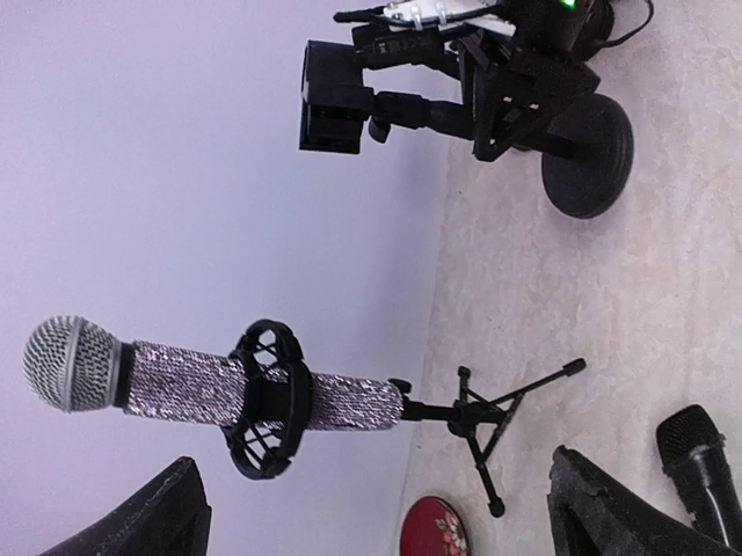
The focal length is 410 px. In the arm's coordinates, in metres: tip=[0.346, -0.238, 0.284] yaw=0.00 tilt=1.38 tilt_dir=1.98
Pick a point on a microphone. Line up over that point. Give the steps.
Microphone: pixel (689, 439)
Spot straight below the gripper: (737, 447)
Offset right in the picture: about -0.020 m
Offset up in the picture: about 0.016 m
Picture right, in the arm's axes = (cos(yaw), sin(yaw)) = (cos(0.00), sin(0.00)) = (1.000, 0.000)
Picture up, in the arm's axes = (-sin(yaw), cos(yaw)) = (0.000, 1.000)
Move = offset right * picture right + offset up * picture up = -0.020 * (1.000, 0.000) + 0.016 * (0.000, 1.000) = (-0.020, 0.016) m
New position = tip + move = (0.346, -0.238) + (-0.020, 0.016) = (0.326, -0.222) m
Distance to move = sqrt((-0.020)^2 + 0.016^2) = 0.026 m
Lined up to begin with (within 0.02 m)? 0.026 >= 0.02, so no
